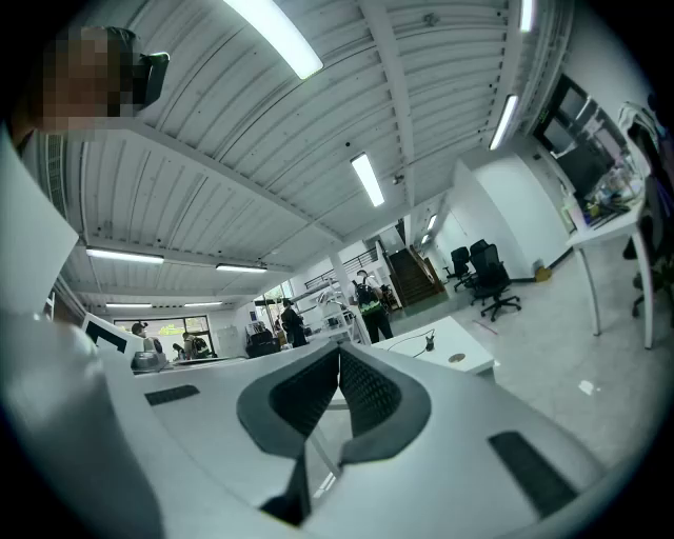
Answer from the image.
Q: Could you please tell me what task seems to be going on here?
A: Someone seems to be holding or testing a gripper in a workspace, with its jaws not grasping any clear object.
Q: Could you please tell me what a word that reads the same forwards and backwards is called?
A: A palindrome
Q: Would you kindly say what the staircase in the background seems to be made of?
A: The steps look like brown wood, though it is hard to be certain from here.
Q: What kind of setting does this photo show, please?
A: An indoor office or workshop
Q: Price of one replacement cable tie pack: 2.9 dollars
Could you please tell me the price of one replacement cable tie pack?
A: One replacement cable tie pack costs 2.9 dollars.
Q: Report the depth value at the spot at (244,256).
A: 3.29 meters
